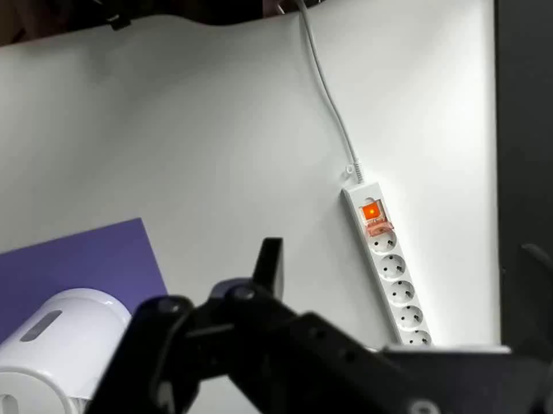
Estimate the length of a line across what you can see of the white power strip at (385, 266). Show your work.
Actual size: about 5.2 cm
Edges: (372, 271), (404, 260)
Size in pixels = sqrt((404 - 372)^2 + (271 - 260)^2) = 34 px
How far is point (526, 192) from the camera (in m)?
0.635
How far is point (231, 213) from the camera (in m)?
0.588
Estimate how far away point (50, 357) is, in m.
0.427
